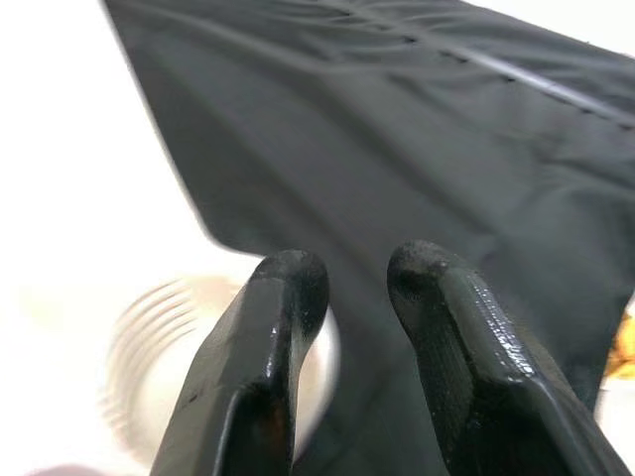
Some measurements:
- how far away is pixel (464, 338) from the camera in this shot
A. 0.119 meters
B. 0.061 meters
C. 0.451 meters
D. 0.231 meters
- B
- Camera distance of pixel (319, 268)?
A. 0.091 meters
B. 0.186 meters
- A
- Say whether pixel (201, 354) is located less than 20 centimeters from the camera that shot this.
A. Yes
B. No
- A
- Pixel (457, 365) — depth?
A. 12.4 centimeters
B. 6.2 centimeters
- B
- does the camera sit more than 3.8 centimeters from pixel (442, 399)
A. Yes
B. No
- A
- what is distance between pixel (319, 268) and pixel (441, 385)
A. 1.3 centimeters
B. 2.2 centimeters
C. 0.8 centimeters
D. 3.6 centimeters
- D
